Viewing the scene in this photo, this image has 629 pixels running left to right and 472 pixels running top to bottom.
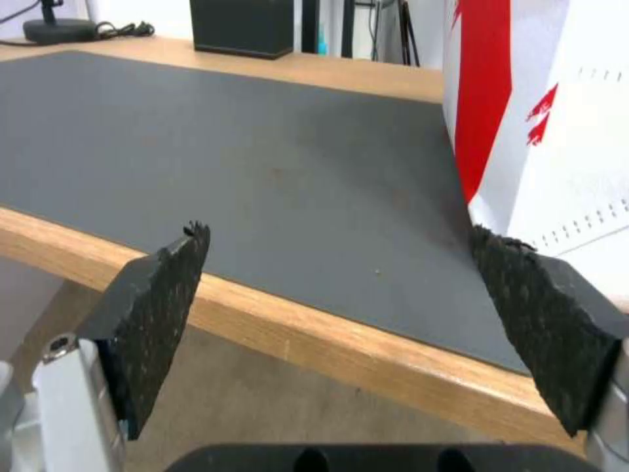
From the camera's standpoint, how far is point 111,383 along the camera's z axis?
0.076 metres

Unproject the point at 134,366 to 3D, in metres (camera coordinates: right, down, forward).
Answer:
(-0.046, 0.025, 0.080)

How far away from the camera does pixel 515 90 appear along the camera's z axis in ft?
0.615

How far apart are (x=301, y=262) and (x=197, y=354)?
1.034 metres

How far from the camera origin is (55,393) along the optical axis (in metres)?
0.063

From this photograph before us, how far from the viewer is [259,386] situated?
105.8cm

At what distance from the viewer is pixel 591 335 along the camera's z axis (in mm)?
78

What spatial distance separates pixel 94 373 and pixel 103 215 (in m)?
0.245

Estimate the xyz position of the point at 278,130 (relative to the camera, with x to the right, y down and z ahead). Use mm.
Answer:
(-46, -100, 407)

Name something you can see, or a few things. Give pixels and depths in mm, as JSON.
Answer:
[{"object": "bag", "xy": [551, 119], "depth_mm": 176}]

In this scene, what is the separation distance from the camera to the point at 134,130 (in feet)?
1.306

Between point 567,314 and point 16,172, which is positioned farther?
point 16,172

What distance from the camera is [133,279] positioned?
90 mm

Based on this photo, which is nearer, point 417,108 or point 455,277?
point 455,277

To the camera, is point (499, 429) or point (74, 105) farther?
point (74, 105)

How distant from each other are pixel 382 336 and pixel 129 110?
1.417ft

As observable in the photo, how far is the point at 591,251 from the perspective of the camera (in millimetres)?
195

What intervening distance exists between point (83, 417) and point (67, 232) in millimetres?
254
